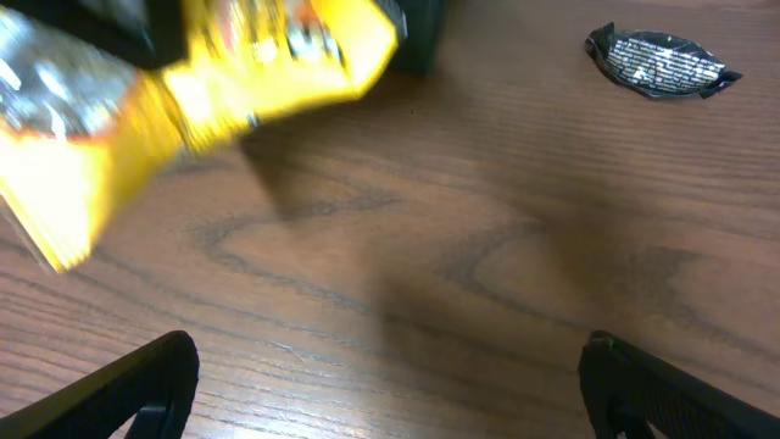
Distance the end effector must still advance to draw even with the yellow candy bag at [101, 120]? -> About 45 millimeters along the axis.
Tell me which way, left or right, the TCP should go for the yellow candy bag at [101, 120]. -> Left.
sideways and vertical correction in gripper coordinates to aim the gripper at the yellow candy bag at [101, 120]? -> It's 84 millimeters to the left and 49 millimeters up in the gripper's frame.
